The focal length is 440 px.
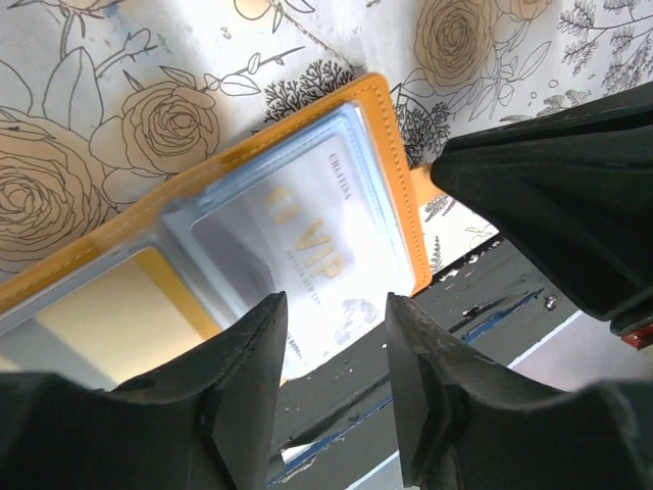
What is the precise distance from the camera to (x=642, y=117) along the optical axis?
122 millimetres

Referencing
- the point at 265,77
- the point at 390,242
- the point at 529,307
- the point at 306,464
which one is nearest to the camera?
the point at 265,77

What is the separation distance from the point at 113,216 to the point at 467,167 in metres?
0.11

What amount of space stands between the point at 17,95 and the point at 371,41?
9.9 centimetres

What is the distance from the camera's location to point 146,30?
11.0 centimetres

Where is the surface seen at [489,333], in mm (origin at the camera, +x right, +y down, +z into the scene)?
(102, 55, 269)

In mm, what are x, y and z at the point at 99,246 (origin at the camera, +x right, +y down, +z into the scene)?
(-62, 0, 123)

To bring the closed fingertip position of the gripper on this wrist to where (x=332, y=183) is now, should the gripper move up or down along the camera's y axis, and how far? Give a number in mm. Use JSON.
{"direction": "up", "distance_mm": 41}

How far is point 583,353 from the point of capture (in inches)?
14.85

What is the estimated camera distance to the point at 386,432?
0.851 ft

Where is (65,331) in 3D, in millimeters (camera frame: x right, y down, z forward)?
(-74, 24, 126)

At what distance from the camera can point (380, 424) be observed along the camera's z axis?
25.2cm

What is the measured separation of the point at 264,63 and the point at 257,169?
31mm

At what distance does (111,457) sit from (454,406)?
4.3cm

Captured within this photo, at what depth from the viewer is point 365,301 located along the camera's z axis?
179 millimetres

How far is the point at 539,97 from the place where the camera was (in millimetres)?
196

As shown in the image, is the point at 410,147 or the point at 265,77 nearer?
the point at 265,77

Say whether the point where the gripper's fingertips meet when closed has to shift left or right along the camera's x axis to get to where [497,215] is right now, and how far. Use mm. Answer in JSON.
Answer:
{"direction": "right", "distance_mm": 58}

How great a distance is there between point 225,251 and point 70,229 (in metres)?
0.04

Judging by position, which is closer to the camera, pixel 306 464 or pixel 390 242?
pixel 390 242

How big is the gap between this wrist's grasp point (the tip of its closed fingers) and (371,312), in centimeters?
3.9

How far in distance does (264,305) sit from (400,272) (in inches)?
2.83

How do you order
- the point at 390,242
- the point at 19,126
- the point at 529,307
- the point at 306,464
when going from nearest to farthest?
the point at 19,126
the point at 390,242
the point at 306,464
the point at 529,307

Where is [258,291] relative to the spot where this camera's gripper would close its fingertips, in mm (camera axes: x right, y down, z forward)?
(-27, -4, 3)

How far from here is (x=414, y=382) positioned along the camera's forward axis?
9.3 centimetres

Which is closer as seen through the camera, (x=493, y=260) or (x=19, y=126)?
(x=19, y=126)

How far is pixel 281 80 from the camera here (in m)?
0.13
